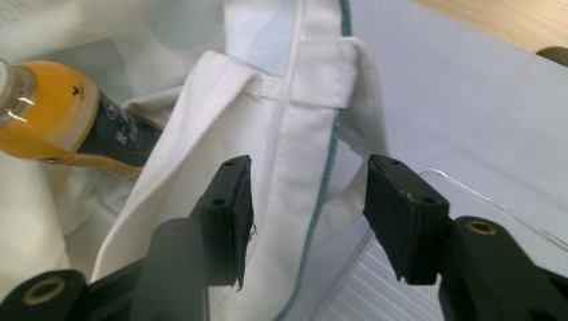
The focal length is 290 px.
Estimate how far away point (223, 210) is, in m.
0.069
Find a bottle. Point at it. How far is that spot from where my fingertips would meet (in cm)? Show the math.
Where the fingertips would meet: pixel (306, 182), depth ≈ 11.2 cm
Bottle: pixel (66, 127), depth ≈ 15.7 cm
Forward = object depth − fingertip depth = 15.7 − 11.2 = 4.5 cm
Right of the fingertips ≈ -12.7 cm
Down from the fingertips ≈ -2.6 cm
Total distance = √(forward² + right² + down²) = √(4.5² + (-12.7)² + (-2.6)²) = 13.7 cm
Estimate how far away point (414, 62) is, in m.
0.268
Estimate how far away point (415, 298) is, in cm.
22.6
